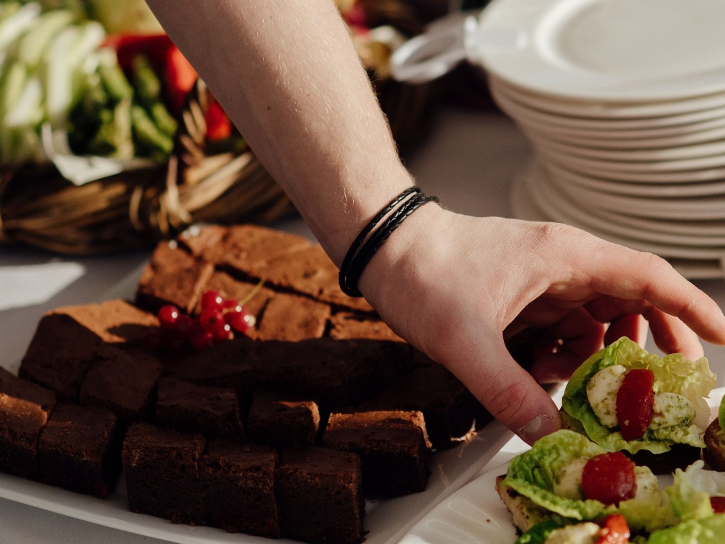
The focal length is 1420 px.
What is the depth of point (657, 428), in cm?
66.2
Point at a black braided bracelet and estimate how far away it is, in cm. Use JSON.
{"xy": [377, 237], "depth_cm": 70.4}
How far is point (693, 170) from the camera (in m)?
0.78
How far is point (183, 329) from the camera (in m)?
0.79
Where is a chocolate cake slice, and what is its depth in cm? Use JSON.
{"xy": [9, 422], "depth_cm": 70.5}
